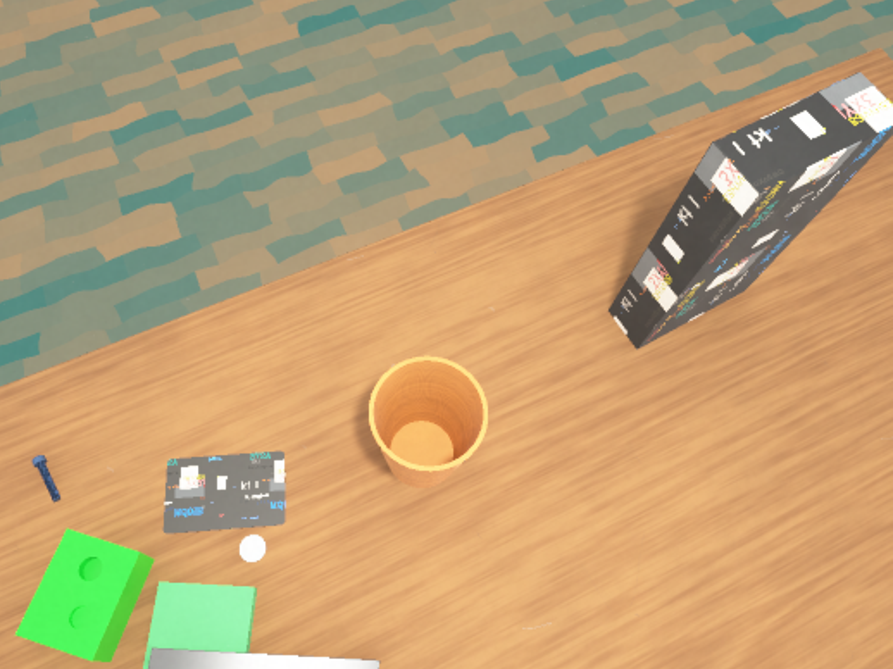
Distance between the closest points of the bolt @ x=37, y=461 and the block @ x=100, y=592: 3.4 cm
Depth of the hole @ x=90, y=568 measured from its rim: 0.9 cm
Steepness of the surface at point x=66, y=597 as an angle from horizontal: 0°
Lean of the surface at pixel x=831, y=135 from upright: 90°
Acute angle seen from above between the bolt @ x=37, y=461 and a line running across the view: 55°
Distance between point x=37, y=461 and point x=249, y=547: 16.7 cm
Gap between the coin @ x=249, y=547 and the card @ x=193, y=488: 0.6 cm
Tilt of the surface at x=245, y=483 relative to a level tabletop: 0°
